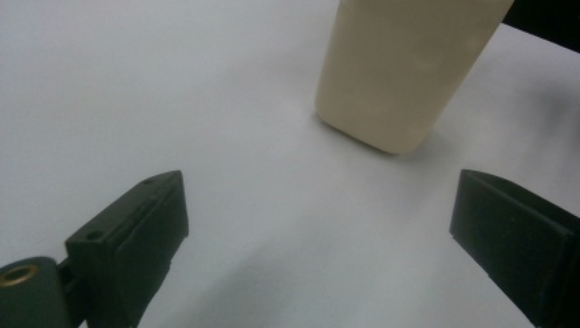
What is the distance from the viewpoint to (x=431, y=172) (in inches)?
8.17

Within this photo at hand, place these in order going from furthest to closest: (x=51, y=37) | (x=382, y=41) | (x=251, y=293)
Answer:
(x=51, y=37)
(x=382, y=41)
(x=251, y=293)

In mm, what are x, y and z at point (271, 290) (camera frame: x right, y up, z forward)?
(-9, -57, 134)

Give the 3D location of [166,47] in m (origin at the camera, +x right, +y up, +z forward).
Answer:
(-0.110, 0.104, 0.262)

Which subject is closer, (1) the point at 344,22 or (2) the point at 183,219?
(2) the point at 183,219

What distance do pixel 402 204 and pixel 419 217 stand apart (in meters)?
0.01

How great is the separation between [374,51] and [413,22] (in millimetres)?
24

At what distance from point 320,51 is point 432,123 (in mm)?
163

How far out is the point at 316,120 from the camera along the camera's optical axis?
0.739ft

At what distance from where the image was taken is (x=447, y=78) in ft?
0.52

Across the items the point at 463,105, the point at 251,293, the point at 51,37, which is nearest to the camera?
the point at 251,293

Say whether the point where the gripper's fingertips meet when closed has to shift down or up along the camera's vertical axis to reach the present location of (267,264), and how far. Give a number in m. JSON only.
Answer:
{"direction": "down", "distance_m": 0.041}

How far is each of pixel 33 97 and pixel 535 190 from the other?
35.1 centimetres

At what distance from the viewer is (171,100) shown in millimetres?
213

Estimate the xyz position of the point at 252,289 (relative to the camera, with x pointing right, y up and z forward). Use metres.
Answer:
(-0.017, -0.056, 0.133)

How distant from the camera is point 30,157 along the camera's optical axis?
0.525 feet

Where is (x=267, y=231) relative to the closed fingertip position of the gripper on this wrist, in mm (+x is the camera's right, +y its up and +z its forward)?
(-21, -28, 41)

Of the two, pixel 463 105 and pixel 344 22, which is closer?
pixel 344 22

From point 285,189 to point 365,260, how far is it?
5.9 centimetres

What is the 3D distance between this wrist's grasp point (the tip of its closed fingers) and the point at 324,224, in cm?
5.7

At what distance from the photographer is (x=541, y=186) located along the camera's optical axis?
0.22 metres

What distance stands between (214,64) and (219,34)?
0.06 metres

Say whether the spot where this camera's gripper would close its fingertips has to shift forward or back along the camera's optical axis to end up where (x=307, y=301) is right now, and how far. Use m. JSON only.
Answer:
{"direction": "forward", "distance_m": 0.020}

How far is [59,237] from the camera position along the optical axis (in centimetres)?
13.4

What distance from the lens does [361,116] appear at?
194mm

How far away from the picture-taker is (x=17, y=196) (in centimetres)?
14.4

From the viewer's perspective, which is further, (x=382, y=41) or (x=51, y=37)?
(x=51, y=37)
